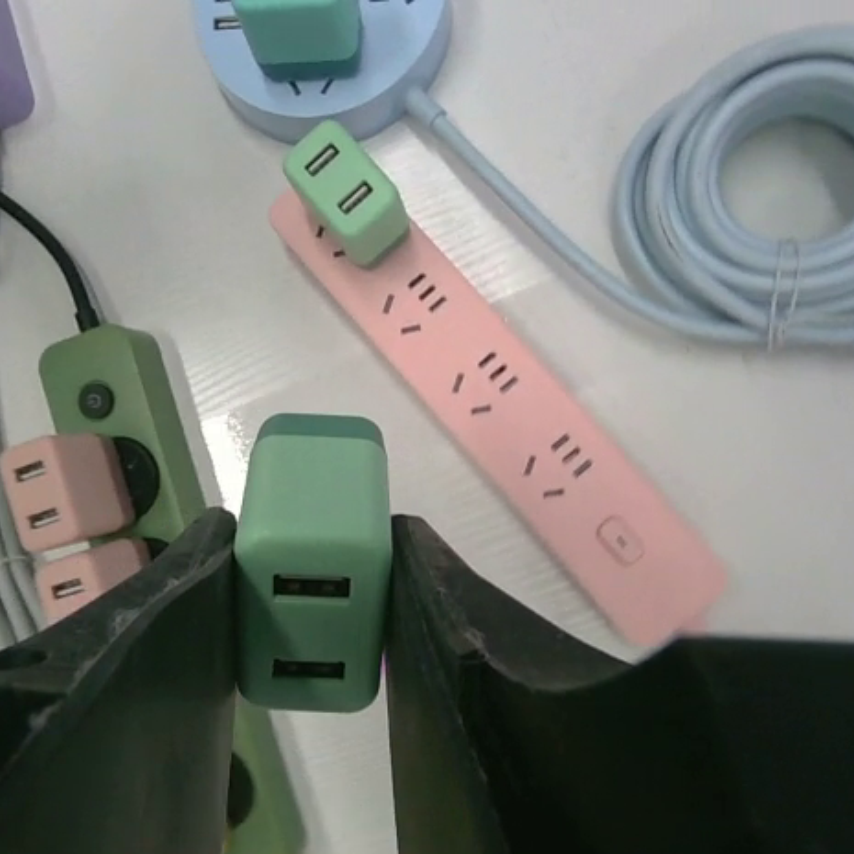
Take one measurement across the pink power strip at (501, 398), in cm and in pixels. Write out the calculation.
True size ≈ 4.3 cm
Edge pixels: (455, 438), (542, 363)
Size in the image = √((542 - 455)² + (438 - 363)²) = 115 px
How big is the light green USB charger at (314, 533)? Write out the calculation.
True size ≈ 5.4 cm
Edge pixels: (314, 415), (314, 709)
Size in the image = 709 - 415 = 294 px
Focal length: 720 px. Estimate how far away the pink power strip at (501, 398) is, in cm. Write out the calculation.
Depth = focal length · true size / size in the image = 720 · 4.3 / 115 = 26.9 cm
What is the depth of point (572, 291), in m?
0.30
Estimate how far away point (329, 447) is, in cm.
13.2
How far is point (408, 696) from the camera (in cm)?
10.8
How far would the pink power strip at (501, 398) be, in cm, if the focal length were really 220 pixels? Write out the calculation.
Depth = focal length · true size / size in the image = 220 · 4.3 / 115 = 8.2 cm
